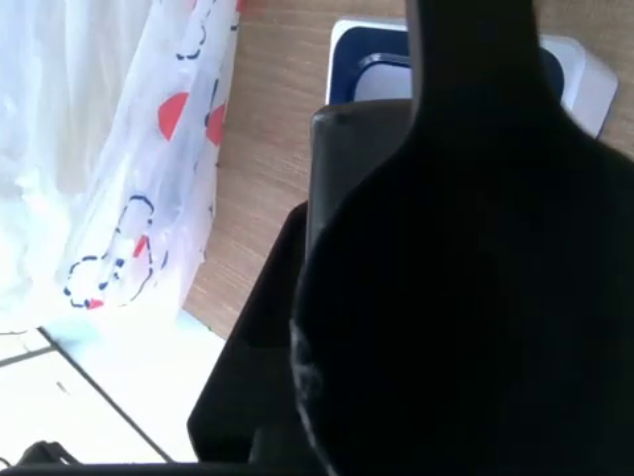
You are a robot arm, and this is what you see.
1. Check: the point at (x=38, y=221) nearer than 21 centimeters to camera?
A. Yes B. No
B
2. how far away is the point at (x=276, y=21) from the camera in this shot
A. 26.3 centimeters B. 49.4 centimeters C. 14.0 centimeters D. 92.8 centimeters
A
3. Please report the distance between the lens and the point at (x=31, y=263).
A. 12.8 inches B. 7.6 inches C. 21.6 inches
A
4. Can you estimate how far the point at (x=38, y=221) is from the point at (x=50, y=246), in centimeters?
2.0 centimeters.
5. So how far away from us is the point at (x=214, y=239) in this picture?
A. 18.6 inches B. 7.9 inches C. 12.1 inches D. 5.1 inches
C
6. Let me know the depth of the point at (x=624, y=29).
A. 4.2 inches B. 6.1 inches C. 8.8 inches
B
